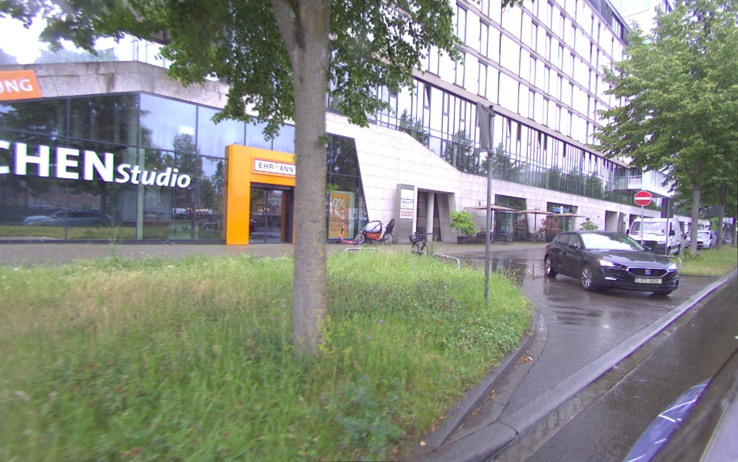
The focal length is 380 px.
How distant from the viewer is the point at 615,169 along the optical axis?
5688 cm

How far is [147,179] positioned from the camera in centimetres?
1395

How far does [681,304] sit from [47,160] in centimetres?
1738

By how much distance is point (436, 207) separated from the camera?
28.9 metres

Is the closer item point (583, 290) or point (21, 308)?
point (21, 308)

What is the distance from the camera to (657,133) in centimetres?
1751

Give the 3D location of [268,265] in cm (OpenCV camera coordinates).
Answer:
(-217, 84, 870)

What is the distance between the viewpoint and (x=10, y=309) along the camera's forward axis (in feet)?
14.5

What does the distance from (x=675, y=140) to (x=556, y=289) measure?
562 inches

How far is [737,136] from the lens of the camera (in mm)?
14248

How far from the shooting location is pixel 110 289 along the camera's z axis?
514cm

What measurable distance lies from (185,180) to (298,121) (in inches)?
519

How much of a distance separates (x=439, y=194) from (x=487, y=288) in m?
21.1

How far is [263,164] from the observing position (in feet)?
54.3

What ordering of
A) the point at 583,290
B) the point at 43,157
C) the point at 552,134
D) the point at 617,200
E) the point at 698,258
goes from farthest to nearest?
the point at 617,200
the point at 552,134
the point at 698,258
the point at 43,157
the point at 583,290

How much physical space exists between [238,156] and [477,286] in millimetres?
11877

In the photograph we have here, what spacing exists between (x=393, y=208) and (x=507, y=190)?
44.3 feet

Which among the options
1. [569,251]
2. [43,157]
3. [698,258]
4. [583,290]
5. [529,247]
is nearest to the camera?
[583,290]

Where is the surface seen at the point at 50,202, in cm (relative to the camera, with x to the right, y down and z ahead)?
(-1012, -75, 1231)

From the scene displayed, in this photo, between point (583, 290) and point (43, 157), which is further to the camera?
point (43, 157)

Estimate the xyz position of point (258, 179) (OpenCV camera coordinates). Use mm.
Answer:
(-4545, -1932, 16420)

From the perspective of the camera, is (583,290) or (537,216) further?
(537,216)

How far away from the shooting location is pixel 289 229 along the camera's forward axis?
60.4 ft
